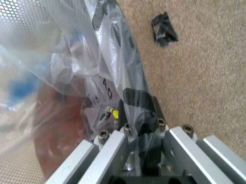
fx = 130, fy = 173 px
(1) the depth at the point at (202, 96)?
Solution: 272 mm
(2) What's the distance from my viewpoint to the point at (217, 45)?
Solution: 267 mm
(3) Tell me the distance between the camera and the point at (142, 24).
Solution: 332 mm
